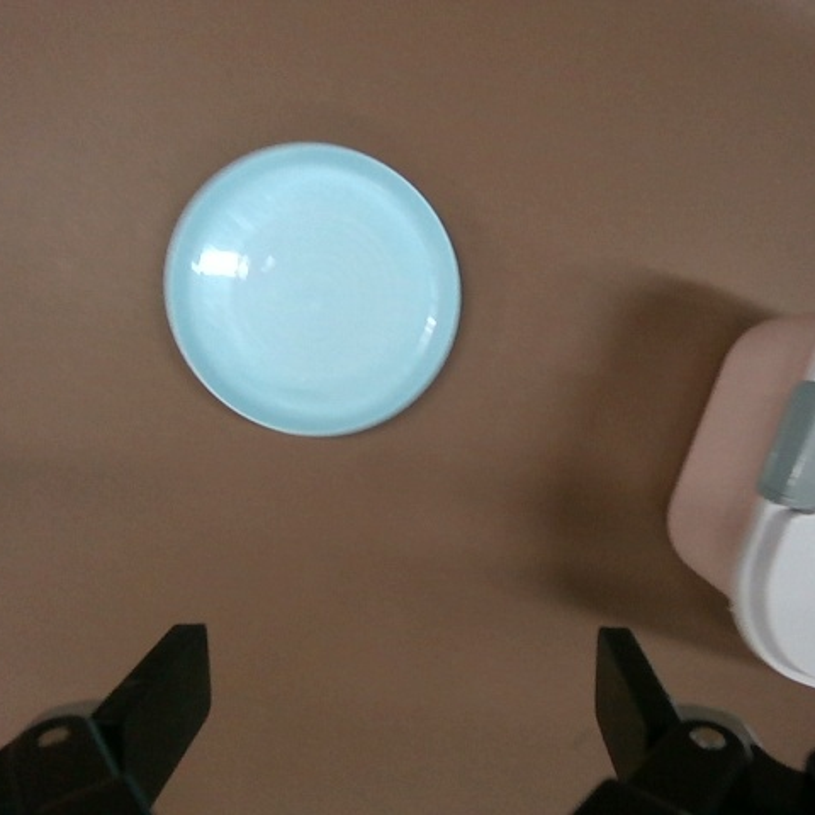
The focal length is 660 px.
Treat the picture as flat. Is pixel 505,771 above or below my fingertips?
Pixel 505,771 appears below the fingertips in the picture.
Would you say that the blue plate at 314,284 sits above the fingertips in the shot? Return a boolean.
True.
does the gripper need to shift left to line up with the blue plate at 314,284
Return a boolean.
true
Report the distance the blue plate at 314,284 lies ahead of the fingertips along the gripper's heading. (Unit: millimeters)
Roughly 284mm ahead of the tips.
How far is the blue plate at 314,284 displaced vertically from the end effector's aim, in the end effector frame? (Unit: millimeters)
Nudge it 124mm up.
